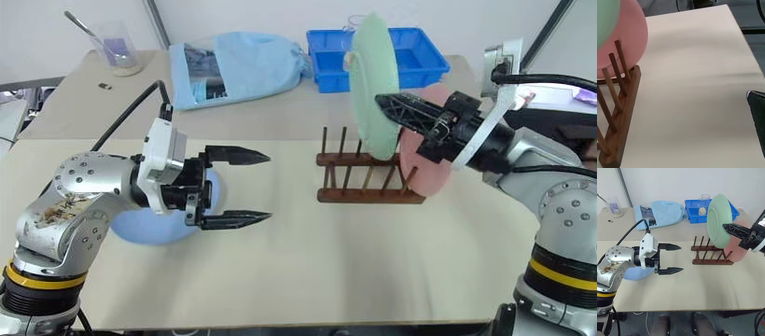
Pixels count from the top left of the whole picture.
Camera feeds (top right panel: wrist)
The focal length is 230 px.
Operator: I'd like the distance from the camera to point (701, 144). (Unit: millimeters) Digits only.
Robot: 285
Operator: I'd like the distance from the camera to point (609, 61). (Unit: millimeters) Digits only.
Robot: 370
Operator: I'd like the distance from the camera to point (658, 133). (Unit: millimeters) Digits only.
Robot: 307
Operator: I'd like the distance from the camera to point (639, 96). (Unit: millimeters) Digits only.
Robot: 374
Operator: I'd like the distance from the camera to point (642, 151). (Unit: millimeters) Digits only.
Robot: 285
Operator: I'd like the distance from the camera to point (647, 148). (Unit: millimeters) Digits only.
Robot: 288
